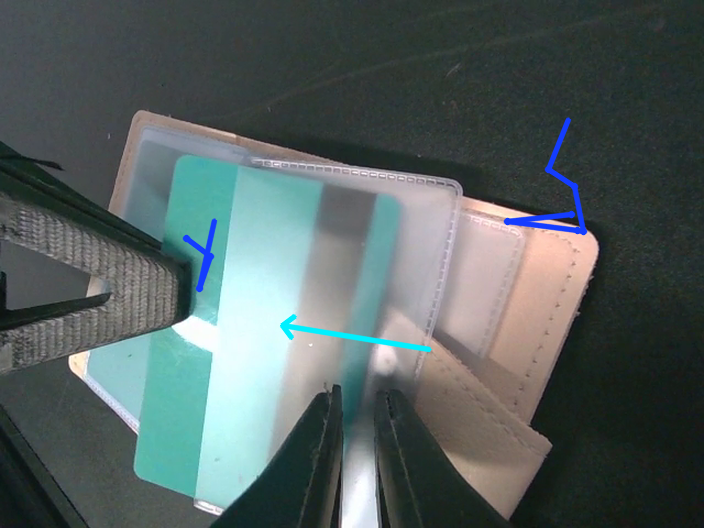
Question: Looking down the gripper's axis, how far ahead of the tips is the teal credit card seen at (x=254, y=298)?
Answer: 0.6 inches

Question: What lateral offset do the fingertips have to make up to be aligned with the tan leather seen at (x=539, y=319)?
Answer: right by 1.4 inches

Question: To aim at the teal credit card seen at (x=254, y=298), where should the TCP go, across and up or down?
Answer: left by 1.0 inches, then up by 0.8 inches

